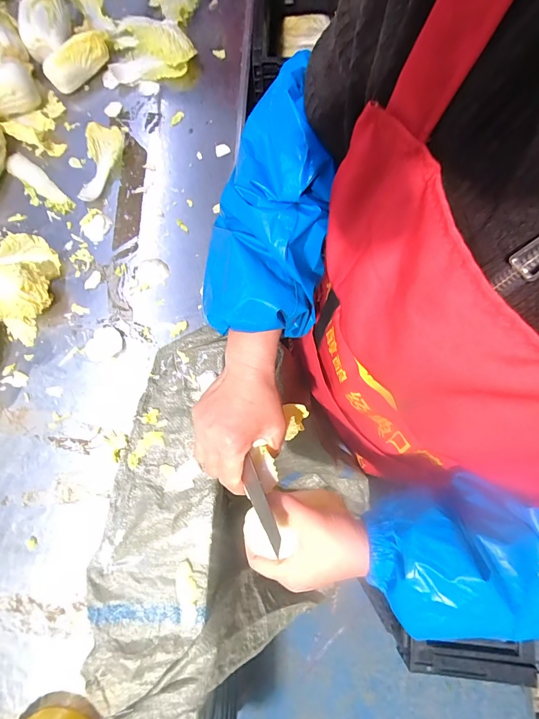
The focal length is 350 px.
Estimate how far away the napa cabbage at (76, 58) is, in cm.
57.3
